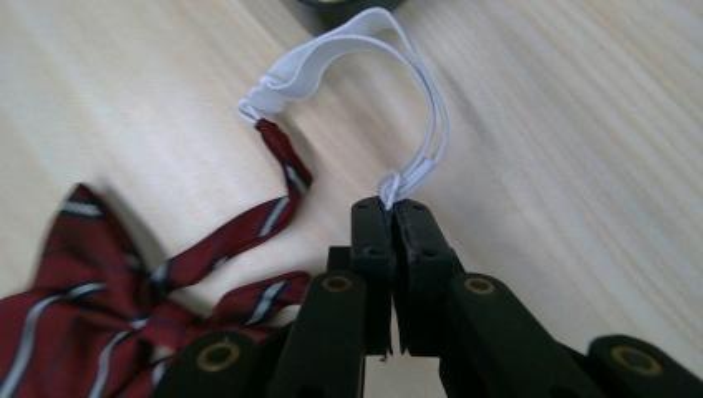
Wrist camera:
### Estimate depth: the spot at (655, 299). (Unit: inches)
5.4 in

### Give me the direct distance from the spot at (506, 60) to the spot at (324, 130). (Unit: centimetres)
7.8 cm

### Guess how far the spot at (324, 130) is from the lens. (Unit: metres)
0.148 m

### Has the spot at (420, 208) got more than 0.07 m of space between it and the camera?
yes

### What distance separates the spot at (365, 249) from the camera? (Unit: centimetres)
7.9 cm

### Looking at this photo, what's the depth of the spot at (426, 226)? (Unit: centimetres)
8.9 cm

